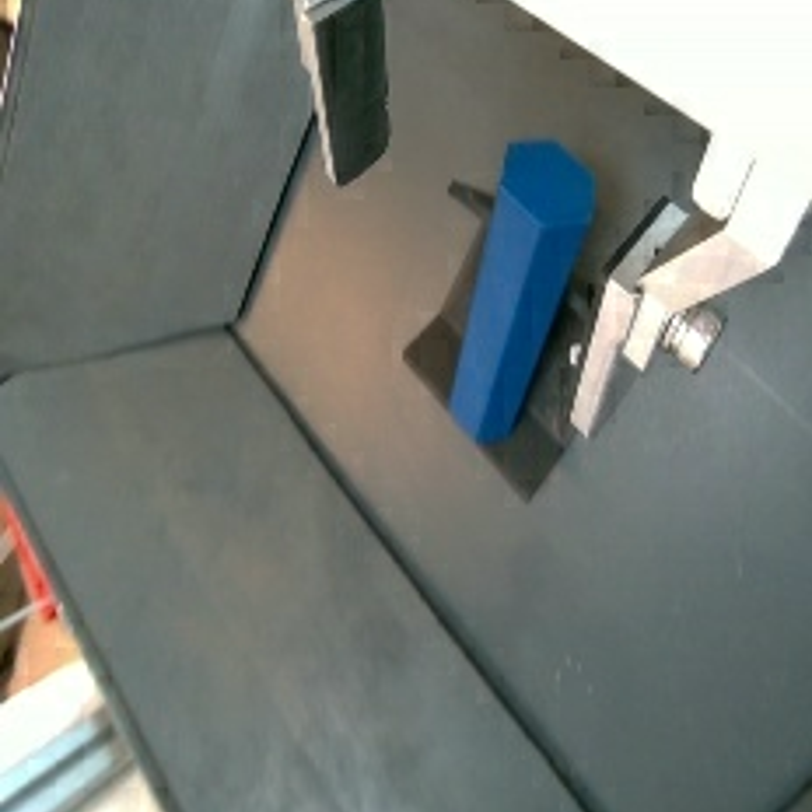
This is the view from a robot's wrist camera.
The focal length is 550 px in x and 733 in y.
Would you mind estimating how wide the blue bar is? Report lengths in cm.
4.4 cm
